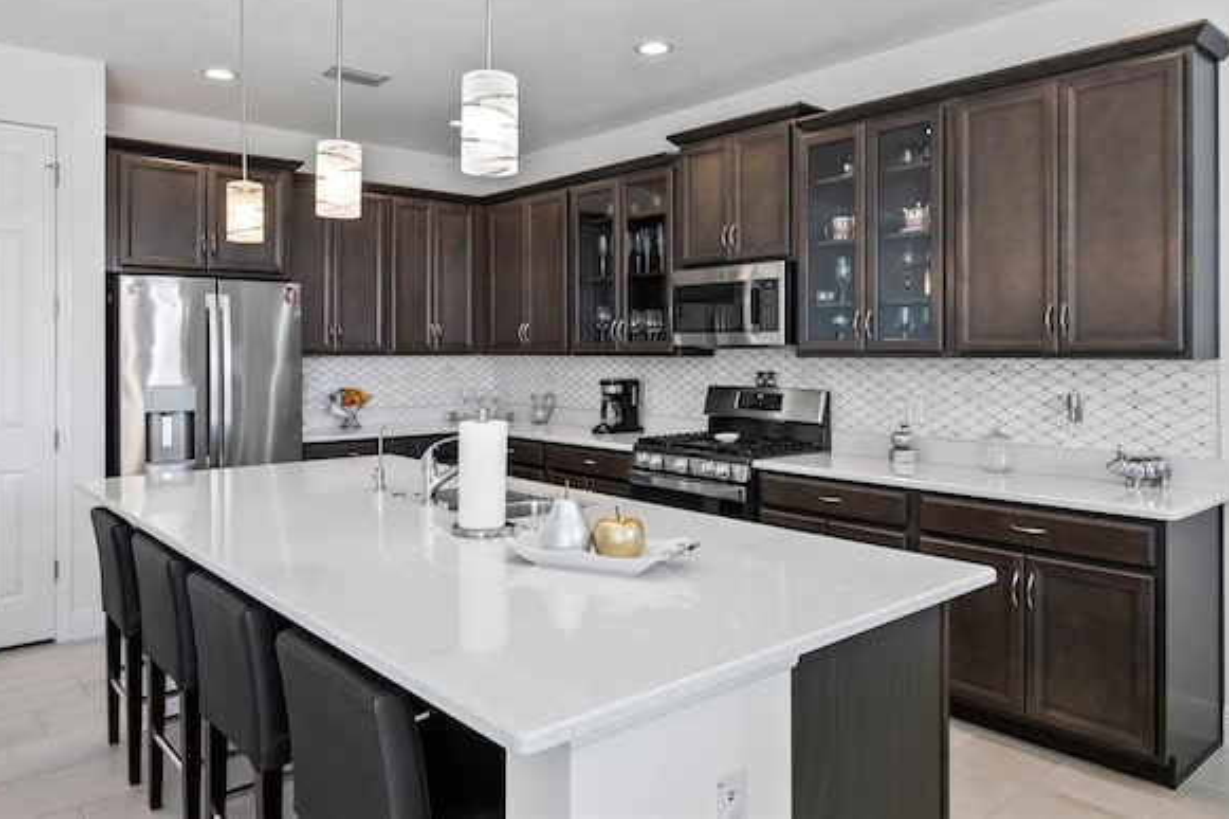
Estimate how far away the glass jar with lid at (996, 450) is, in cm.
368.4
